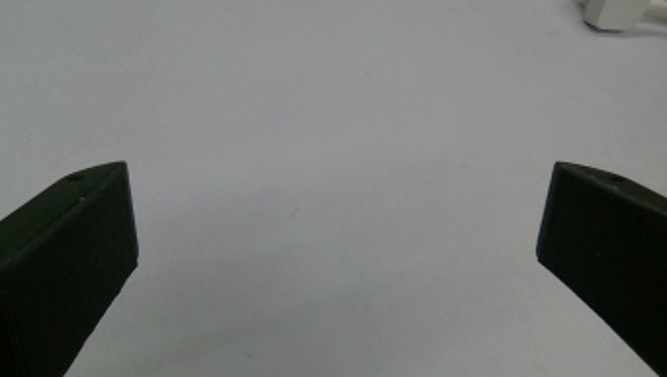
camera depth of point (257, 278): 18 cm
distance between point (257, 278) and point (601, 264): 13 cm
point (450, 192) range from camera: 22 cm
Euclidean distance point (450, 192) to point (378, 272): 6 cm
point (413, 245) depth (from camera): 20 cm
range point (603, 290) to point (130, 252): 9 cm
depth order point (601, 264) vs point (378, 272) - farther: Point (378, 272)
